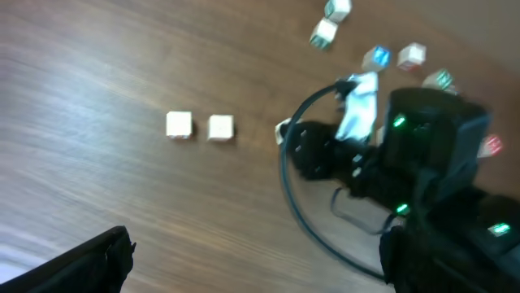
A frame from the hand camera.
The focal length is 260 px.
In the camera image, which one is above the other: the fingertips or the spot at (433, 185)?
The spot at (433, 185)
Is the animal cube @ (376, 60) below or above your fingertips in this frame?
Above
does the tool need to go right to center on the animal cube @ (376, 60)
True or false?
True
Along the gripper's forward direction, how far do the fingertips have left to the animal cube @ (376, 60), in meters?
0.401 m
